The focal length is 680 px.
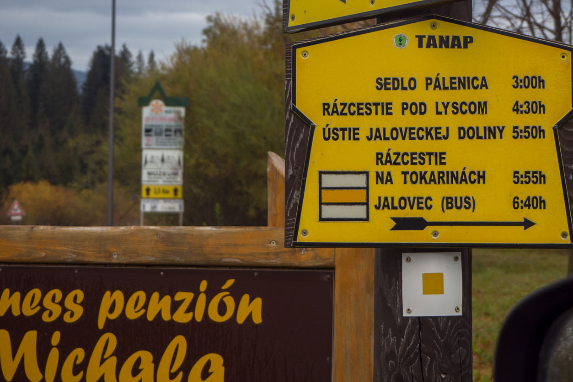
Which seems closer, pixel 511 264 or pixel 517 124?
pixel 517 124

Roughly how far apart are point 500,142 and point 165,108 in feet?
59.0

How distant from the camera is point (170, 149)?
1932cm

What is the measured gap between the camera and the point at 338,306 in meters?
2.96

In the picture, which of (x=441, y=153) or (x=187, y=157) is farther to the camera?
(x=187, y=157)

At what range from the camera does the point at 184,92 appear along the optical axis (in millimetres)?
26303

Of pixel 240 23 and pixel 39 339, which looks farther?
pixel 240 23

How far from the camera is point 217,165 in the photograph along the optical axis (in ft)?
78.6

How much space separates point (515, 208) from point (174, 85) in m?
25.8

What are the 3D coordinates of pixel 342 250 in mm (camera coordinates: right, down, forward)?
(245, 260, 2962)

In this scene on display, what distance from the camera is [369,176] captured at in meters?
2.27

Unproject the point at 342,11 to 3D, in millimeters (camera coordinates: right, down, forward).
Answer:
(203, -650, 2449)

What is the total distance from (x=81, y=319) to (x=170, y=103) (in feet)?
57.7

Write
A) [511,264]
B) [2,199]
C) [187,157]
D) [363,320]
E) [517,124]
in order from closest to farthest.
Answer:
[517,124], [363,320], [511,264], [187,157], [2,199]

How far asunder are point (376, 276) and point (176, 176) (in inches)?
678

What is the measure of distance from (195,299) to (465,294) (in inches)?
50.2

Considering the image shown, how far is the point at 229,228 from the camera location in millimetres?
3034

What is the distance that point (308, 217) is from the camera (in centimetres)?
232

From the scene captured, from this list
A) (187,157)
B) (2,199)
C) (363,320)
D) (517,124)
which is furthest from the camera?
(2,199)

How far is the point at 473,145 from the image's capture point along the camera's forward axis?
2.23 metres

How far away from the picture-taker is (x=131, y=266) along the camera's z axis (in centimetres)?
315

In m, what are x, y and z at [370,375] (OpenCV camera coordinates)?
(0.36, 0.80, 2.94)

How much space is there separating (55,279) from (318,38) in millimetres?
1760
